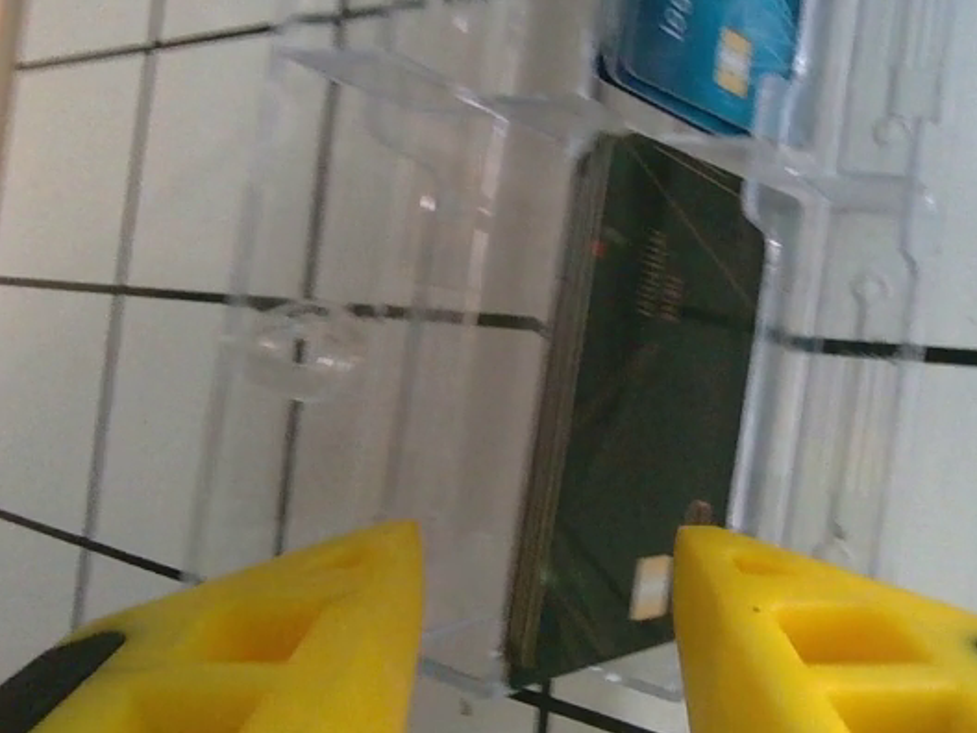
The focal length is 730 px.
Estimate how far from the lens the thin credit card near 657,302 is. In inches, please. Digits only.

4.9

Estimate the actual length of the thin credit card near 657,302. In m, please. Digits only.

0.087

